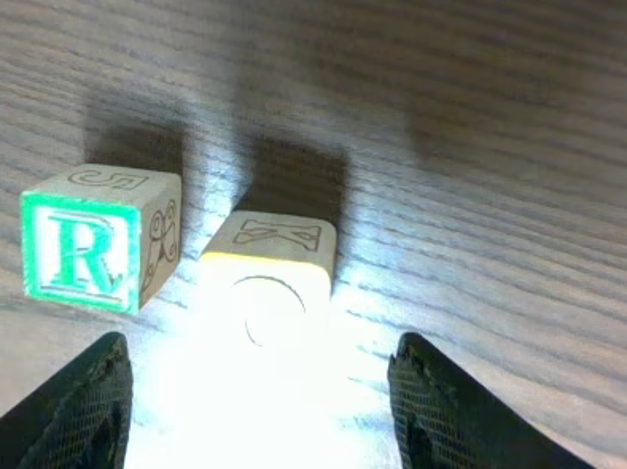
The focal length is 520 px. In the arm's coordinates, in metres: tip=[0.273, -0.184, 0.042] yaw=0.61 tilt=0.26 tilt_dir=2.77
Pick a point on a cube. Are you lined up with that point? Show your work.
Cube: at (268, 261)
Going straight down, the gripper lands at: (265, 310)
Gap right in the picture ≈ 0.000 m
Gap up in the picture ≈ 0.012 m
Picture right, in the arm's axes = (cos(yaw), sin(yaw)) = (cos(0.61), sin(0.61)) = (0.820, 0.573)
Picture up, in the arm's axes = (-sin(yaw), cos(yaw)) = (-0.573, 0.820)
Move = gap right × picture right + gap up × picture up = 0.000 × (0.820, 0.573) + 0.012 × (-0.573, 0.820) = (-0.007, 0.010) m
Target = tip + move = (0.273, -0.184) + (-0.007, 0.010) = (0.266, -0.174) m
Length of the move = √((-0.007)² + 0.010²) = 0.012 m
Lined up (within 0.02 m)? 0.012 < 0.02, so yes
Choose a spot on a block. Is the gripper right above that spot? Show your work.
Block: at (101, 213)
Going straight down, the gripper lands at: (265, 310)
Gap right in the picture ≈ -0.038 m
Gap up in the picture ≈ 0.021 m
Picture right, in the arm's axes = (cos(yaw), sin(yaw)) = (cos(0.61), sin(0.61)) = (0.820, 0.573)
Picture up, in the arm's axes = (-sin(yaw), cos(yaw)) = (-0.573, 0.820)
Move = gap right × picture right + gap up × picture up = -0.038 × (0.820, 0.573) + 0.021 × (-0.573, 0.820) = (-0.043, -0.005) m
Target = tip + move = (0.273, -0.184) + (-0.043, -0.005) = (0.230, -0.189) m
Length of the move = √((-0.043)² + (-0.005)²) = 0.043 m
Lined up (within 0.02 m)? 0.043 ≥ 0.02, so no
